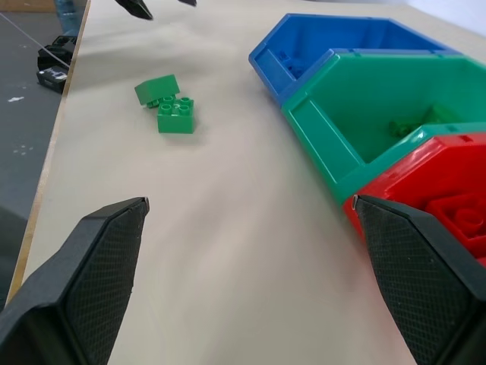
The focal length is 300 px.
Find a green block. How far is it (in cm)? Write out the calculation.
Position in the image: (176, 112)
Opposite edges: (158, 114), (193, 114)
Size in pixels = 193 − 158 = 35 px
Real size ≈ 3.1 cm
Distance from the camera = focal length × real size / size in pixels = 300 × 3.1 / 35 = 26.6 cm
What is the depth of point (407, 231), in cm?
7.3
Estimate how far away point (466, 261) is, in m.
0.061
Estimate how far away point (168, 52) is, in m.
0.405
